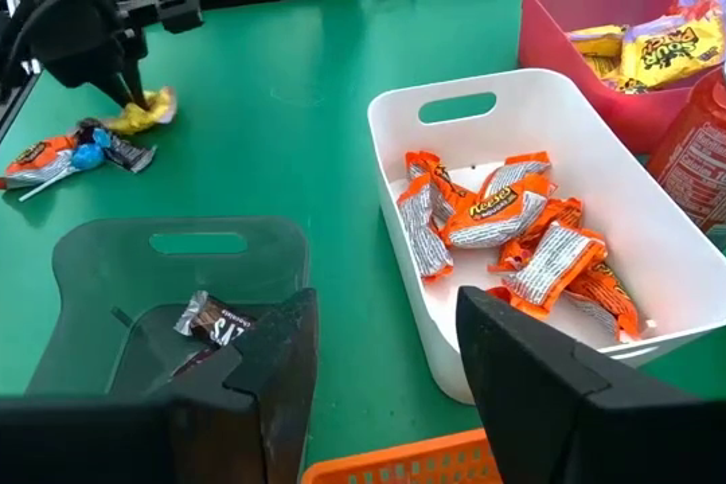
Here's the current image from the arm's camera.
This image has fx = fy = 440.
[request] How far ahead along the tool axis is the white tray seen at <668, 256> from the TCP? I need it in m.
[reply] 0.112 meters
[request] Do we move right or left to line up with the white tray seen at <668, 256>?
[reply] right
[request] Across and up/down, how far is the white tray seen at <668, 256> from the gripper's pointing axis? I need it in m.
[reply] right 0.158 meters, then down 0.031 meters
